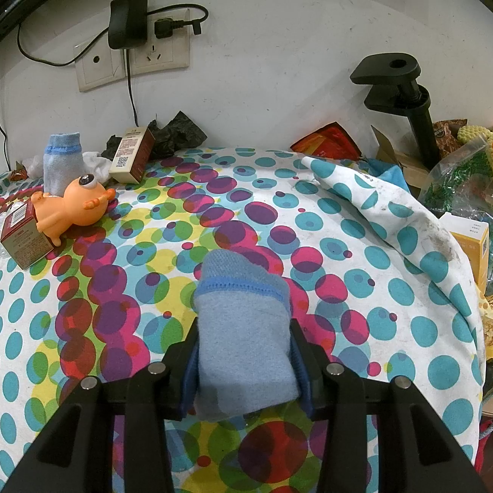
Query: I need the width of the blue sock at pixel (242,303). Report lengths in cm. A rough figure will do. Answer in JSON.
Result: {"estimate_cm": 4}
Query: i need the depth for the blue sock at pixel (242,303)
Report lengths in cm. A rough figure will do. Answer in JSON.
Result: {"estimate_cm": 9}
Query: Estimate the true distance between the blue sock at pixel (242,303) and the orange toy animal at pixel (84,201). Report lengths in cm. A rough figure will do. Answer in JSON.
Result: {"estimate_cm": 16}
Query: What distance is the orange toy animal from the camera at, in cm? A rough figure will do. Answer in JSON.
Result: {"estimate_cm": 16}
